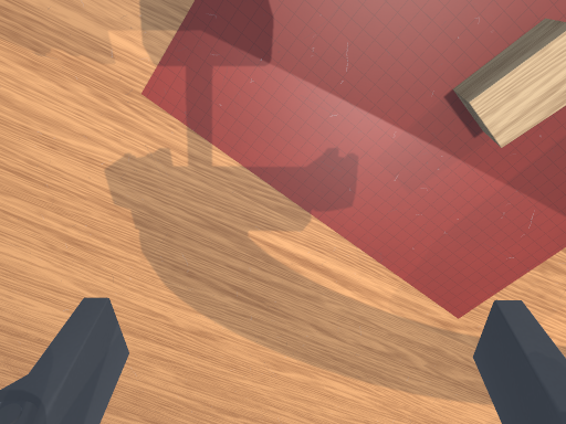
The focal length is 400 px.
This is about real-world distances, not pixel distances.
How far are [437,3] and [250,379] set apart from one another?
36.6 cm

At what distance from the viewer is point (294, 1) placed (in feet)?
0.751

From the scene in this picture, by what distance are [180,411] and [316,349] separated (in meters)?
0.187

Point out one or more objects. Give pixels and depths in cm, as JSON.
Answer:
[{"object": "block", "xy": [519, 84], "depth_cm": 21.6}]

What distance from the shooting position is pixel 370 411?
1.396 ft

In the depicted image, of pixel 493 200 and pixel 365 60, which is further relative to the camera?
pixel 493 200

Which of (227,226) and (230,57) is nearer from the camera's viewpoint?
(230,57)

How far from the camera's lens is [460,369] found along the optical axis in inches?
15.05

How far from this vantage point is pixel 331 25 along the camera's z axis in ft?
0.768

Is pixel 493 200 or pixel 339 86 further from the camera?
pixel 493 200

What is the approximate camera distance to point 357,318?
0.356 m

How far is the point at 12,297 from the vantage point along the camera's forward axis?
0.371 m

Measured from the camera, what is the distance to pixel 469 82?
23.8 cm

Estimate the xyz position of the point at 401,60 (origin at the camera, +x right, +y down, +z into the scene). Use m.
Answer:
(0.072, -0.092, 0.241)

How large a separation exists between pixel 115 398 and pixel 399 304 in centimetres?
33.0

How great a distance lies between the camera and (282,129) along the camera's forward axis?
26.9cm

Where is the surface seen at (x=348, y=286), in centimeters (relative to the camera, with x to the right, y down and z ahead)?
(5.6, 6.3, 33.8)

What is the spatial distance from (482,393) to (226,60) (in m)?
0.394
